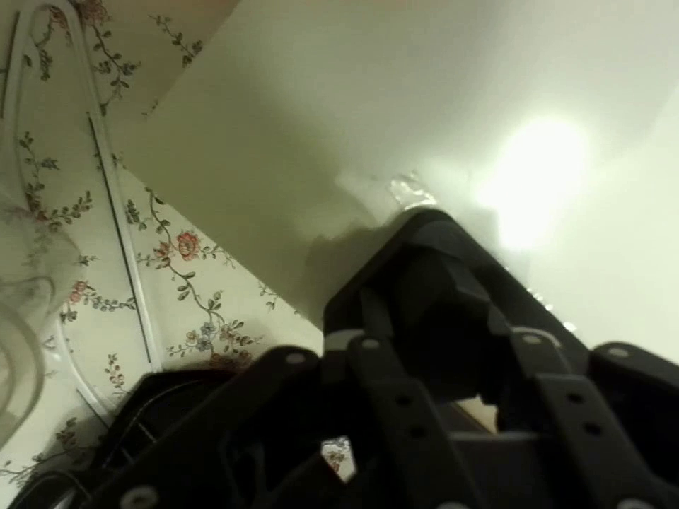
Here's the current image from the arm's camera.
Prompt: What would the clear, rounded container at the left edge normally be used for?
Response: Holding things or liquids

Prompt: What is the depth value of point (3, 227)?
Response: about 43.4 centimeters

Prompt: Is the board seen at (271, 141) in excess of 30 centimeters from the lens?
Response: no

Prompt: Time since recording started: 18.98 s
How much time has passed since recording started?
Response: 18.98 s have passed since recording started.

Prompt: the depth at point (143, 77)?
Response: about 44.9 centimeters

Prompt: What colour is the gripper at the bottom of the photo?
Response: Black

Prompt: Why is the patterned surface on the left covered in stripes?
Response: It isn't striped; it has a pattern of flowers and leafy stems.

